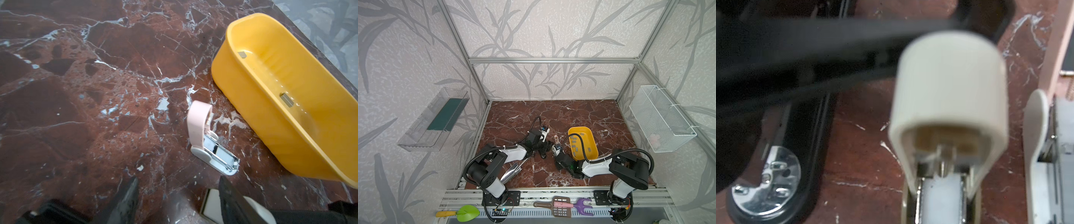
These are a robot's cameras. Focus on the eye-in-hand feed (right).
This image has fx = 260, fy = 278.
Question: Range to pixel <720, 196> in millimetres? Number only.
Answer: 127

Question: Tell me the distance from the viewpoint to pixel <803, 174>. [millimetres] Number only.
Answer: 116

Question: camera distance: pixel <1066, 193> less than pixel <887, 212>?
Answer: Yes.

Question: Between pixel <720, 196> and pixel <745, 168>, what's the distance in millimetres? Number only.
Answer: 56

Question: Quick one: pixel <823, 180> or pixel <745, 168>, which is farther out from the camera?
Answer: pixel <823, 180>

Question: quick q: pixel <806, 153> under 200 millimetres from the cam?
Answer: Yes.

Question: dist pixel <806, 153> to pixel <823, 180> in millimetres? Number only.
Answer: 14

